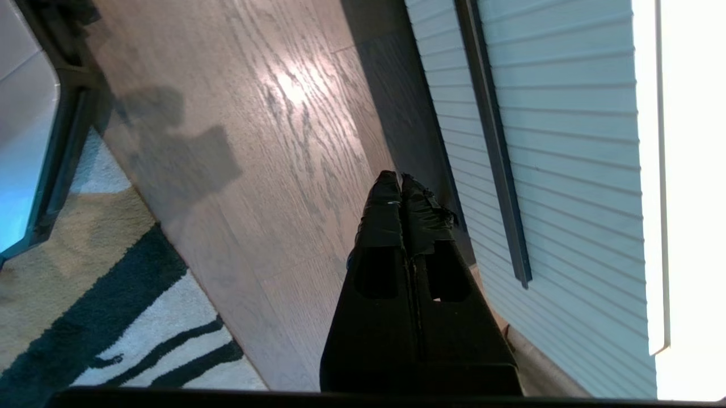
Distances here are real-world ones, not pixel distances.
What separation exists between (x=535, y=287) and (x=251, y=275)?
44.4cm

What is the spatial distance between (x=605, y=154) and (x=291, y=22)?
17.99 inches

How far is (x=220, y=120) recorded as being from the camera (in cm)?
55.2

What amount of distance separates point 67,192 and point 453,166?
0.462 meters

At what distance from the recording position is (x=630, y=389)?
376 millimetres

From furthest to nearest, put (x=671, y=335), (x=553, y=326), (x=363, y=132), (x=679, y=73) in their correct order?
(x=363, y=132)
(x=553, y=326)
(x=671, y=335)
(x=679, y=73)

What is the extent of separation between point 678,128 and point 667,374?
0.779 ft

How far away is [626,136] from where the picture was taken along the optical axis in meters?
0.259

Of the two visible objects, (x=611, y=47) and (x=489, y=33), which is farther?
(x=489, y=33)

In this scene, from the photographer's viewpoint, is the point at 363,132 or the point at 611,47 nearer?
the point at 611,47

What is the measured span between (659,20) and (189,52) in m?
0.531

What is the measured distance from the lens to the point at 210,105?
21.32 inches

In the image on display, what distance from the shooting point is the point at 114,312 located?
571 mm

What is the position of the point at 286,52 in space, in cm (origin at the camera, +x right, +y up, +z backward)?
(-11.8, 23.1, -55.0)

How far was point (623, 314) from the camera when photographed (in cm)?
33.5

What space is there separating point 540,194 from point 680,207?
114 mm

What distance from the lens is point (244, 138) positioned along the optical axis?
56.8 centimetres

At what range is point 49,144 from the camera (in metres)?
0.293

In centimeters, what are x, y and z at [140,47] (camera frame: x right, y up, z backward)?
(-30.5, 21.7, -49.6)

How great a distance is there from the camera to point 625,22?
0.227m

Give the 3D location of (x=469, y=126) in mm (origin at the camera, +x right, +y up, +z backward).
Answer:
(131, 98, -452)

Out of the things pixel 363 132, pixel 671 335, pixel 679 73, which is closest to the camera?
pixel 679 73

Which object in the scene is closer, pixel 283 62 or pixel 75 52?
pixel 75 52
